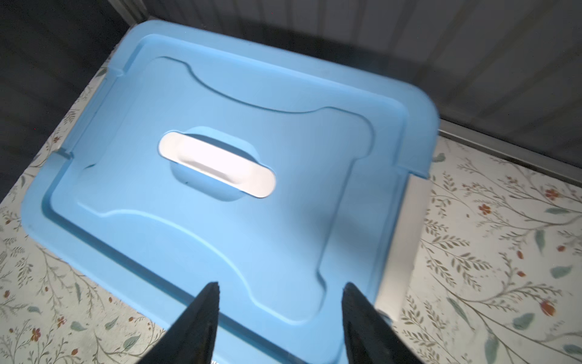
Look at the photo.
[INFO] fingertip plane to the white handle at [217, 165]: 3.9 inches
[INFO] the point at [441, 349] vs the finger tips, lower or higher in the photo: Lower
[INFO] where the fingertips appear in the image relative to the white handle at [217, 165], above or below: Below
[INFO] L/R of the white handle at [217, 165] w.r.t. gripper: Left
